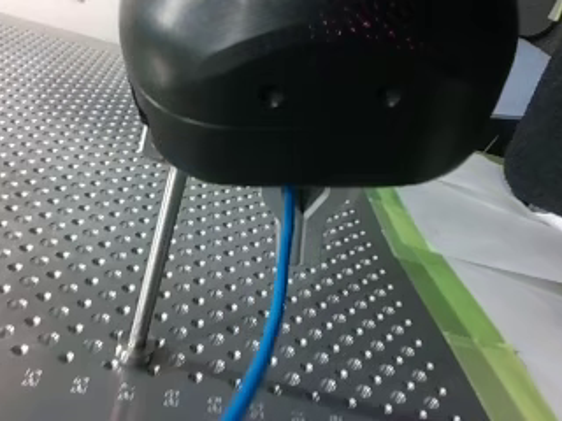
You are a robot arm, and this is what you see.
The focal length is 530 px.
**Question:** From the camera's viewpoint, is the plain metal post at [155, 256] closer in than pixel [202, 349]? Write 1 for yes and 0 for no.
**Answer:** 1

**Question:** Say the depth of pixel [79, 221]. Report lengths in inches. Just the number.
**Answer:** 13.4

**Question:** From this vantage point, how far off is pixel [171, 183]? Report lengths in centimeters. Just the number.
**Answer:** 21.2

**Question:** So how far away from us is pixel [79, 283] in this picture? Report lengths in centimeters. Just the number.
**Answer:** 28.6

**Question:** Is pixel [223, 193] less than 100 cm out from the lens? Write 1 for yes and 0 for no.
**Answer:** 1

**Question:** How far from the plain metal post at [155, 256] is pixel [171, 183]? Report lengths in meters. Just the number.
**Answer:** 0.035

